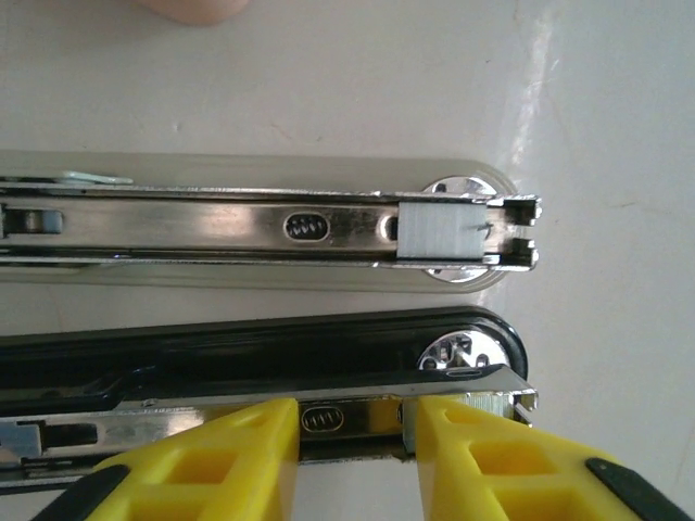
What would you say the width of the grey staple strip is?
Close to 0.5 inches.
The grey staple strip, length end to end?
Approximately 0.8 inches.
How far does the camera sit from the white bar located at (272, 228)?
The camera is 3.5 inches from the white bar located at (272, 228).
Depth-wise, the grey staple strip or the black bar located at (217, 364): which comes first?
The grey staple strip.
